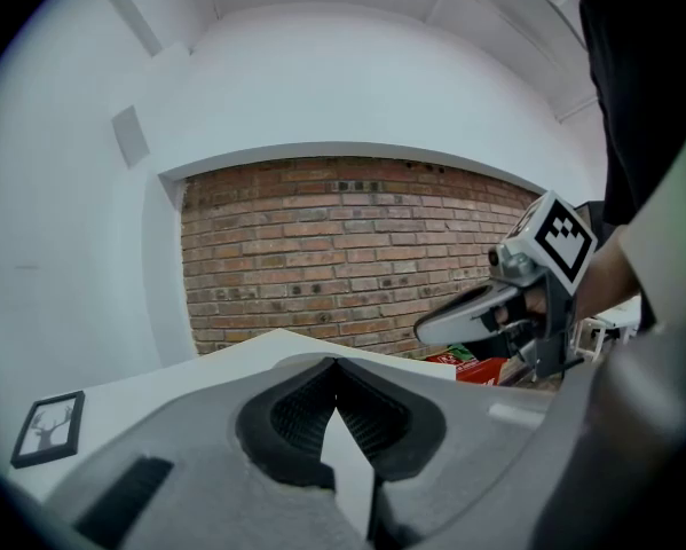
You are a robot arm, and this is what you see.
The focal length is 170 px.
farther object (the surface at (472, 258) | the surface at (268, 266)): The surface at (472, 258).
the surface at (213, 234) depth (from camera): 603mm.
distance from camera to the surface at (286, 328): 660mm.
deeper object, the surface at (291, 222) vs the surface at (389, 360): The surface at (291, 222).
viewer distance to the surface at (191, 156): 433mm.
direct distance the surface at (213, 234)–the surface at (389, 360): 782mm.
